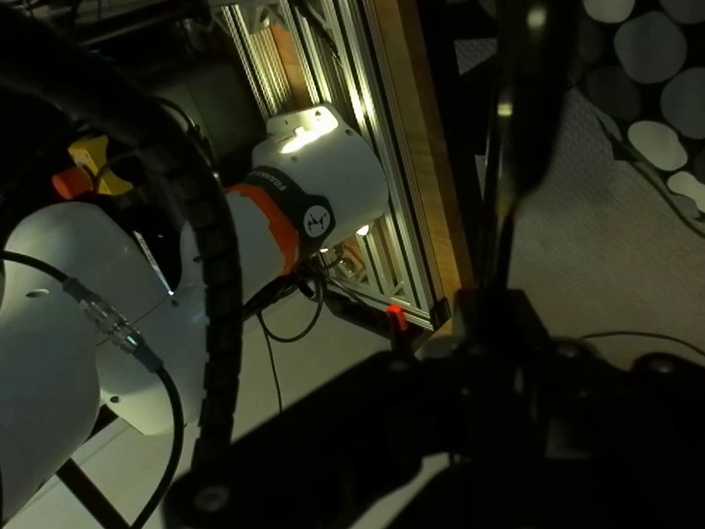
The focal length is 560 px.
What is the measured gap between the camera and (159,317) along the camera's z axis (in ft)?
1.884

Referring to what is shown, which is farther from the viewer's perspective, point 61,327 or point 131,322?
point 131,322

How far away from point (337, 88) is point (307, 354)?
1.253m

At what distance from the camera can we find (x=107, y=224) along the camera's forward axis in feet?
1.834

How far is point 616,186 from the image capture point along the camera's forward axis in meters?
1.344

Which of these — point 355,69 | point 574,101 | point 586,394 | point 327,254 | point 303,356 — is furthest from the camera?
point 303,356

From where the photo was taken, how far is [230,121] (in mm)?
807

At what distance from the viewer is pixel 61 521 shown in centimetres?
140.5

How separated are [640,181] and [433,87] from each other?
869mm

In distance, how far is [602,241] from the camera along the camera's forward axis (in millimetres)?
1467

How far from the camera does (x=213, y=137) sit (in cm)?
79.5

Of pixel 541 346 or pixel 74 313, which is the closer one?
pixel 541 346

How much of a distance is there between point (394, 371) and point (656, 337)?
1.643m

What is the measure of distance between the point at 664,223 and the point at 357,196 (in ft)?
3.174

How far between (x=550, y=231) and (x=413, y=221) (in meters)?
0.970

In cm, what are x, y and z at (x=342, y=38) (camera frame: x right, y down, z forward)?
(-1.0, -24.9, 62.6)

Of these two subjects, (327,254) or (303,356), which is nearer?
(327,254)

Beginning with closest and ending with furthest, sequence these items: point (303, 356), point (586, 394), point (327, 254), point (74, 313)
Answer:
point (586, 394) → point (74, 313) → point (327, 254) → point (303, 356)

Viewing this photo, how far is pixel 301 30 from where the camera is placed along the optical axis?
668mm

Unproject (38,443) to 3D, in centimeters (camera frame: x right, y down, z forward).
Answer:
(-24.7, 14.1, 46.0)

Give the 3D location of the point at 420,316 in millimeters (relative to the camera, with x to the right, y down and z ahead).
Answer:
(102, 77, 835)

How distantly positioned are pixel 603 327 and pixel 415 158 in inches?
47.34

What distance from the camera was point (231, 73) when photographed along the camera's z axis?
0.792 meters
